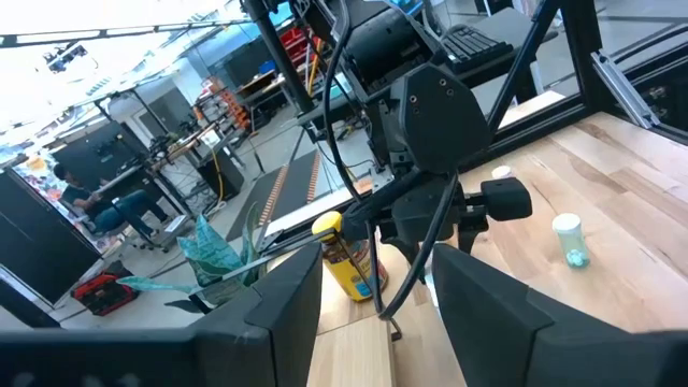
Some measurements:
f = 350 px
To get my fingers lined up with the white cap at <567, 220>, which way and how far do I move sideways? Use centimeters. For the white cap at <567, 220>: 23.3 cm to the right.
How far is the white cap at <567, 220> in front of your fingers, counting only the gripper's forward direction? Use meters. 0.256 m forward.
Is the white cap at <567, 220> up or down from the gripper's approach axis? In the end effector's frame, pointing straight at the white cap at <567, 220> requires the gripper to move down.
